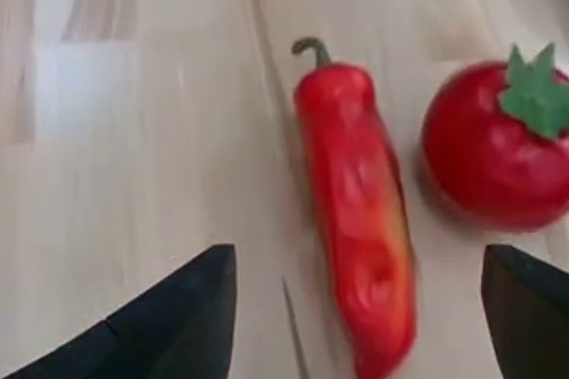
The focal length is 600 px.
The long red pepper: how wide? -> 1.2 inches
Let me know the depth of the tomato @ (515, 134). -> 8.2 inches
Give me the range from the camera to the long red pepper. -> 8.6 inches
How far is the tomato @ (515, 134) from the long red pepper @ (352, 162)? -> 2.3 inches
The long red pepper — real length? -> 4.6 inches
